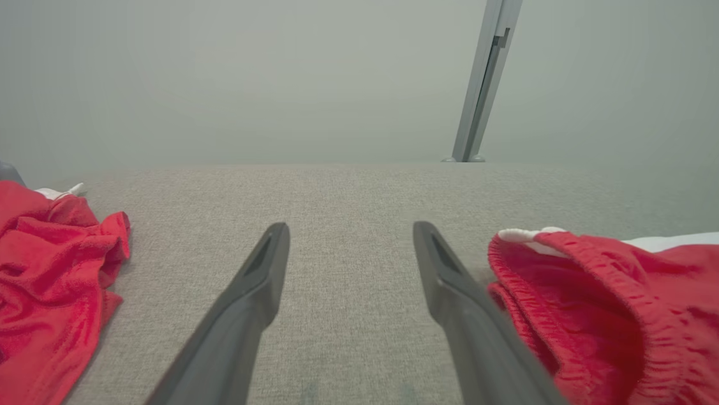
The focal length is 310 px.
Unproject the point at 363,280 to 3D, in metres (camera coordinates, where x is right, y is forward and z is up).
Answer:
(0.003, 0.216, -0.054)

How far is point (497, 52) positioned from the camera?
0.617 metres

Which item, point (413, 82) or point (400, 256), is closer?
point (400, 256)

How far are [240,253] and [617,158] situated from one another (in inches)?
36.17

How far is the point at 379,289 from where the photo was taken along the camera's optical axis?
8.19 inches

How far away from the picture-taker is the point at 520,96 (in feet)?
2.190

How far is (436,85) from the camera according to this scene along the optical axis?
2.068 feet

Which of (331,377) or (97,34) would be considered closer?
(331,377)

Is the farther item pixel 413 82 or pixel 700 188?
pixel 413 82

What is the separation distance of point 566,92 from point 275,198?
26.72 inches

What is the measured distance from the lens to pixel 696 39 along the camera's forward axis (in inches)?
24.58

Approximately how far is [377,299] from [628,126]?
33.51 inches

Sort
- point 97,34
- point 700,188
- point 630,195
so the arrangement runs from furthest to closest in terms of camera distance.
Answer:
point 97,34 > point 700,188 > point 630,195

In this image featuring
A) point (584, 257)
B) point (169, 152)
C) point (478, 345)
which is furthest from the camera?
point (169, 152)

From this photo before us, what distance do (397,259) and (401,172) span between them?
168 mm

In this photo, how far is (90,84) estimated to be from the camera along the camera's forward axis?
1.833 feet

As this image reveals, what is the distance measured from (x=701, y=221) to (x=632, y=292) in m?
0.265

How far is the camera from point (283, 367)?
16.3 centimetres

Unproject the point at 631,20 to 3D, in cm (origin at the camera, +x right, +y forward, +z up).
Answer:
(53.4, 59.7, 35.9)

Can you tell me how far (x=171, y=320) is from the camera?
0.184 m

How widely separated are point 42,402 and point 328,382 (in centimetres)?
13.6

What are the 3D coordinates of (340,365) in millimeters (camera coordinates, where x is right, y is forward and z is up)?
(-10, 165, -87)

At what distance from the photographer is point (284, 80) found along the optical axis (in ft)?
1.956
